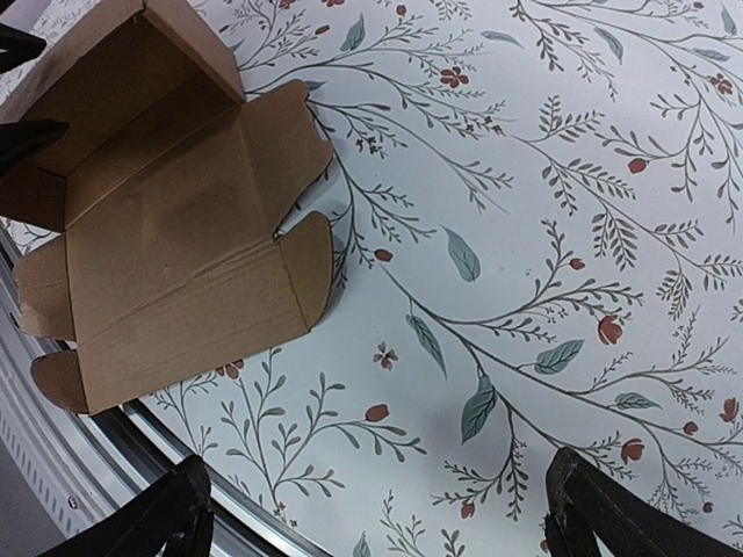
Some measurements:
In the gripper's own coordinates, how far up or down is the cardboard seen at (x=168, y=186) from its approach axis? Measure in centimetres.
Up 4.7 centimetres
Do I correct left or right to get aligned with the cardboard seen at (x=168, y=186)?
Left
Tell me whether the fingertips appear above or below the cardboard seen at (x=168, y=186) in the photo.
Below
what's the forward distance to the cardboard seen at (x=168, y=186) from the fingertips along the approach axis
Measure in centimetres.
15.6 centimetres
